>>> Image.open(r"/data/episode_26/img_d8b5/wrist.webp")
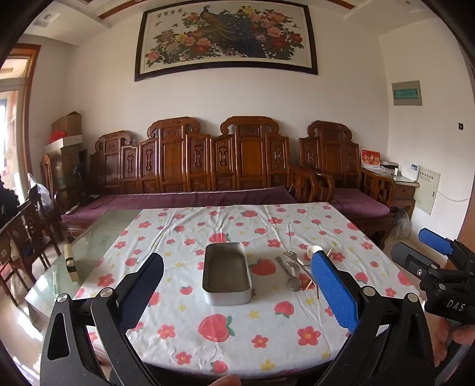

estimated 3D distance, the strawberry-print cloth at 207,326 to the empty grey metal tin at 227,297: 9 cm
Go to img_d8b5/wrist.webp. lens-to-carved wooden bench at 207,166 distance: 157 cm
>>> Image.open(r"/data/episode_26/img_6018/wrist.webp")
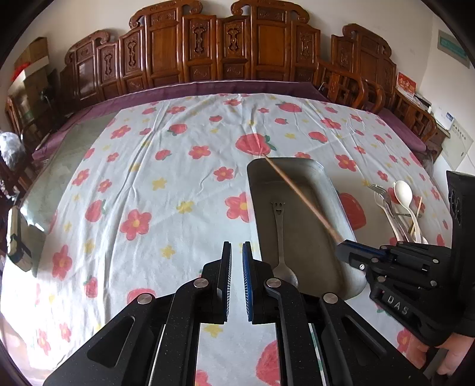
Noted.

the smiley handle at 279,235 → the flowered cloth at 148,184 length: 24 cm
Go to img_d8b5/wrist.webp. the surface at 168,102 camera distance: 144 cm
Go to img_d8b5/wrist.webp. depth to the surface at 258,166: 157 cm
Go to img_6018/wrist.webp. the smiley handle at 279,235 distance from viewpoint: 25 cm
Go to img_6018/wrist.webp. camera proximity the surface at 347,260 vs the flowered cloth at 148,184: the surface at 347,260
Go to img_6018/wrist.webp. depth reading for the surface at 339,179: 32 cm
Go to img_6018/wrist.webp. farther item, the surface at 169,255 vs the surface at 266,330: the surface at 169,255
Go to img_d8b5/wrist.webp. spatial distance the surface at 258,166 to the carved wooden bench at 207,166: 44 cm
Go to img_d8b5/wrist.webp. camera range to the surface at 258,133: 153 cm
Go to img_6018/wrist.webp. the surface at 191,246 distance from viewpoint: 24 cm
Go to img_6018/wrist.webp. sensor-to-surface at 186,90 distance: 87 cm
